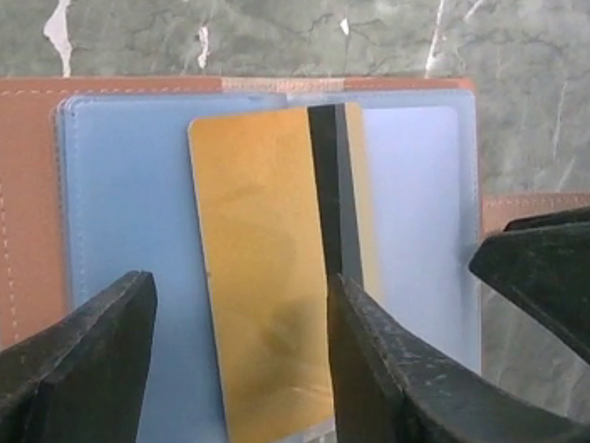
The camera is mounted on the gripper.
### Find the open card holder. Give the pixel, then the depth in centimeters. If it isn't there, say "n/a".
<119, 247>, 15.1 cm

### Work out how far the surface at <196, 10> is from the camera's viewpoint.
16.4 cm.

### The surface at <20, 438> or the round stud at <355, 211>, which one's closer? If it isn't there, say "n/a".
n/a

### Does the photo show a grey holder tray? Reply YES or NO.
NO.

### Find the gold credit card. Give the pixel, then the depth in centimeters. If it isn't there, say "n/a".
<258, 247>, 16.9 cm

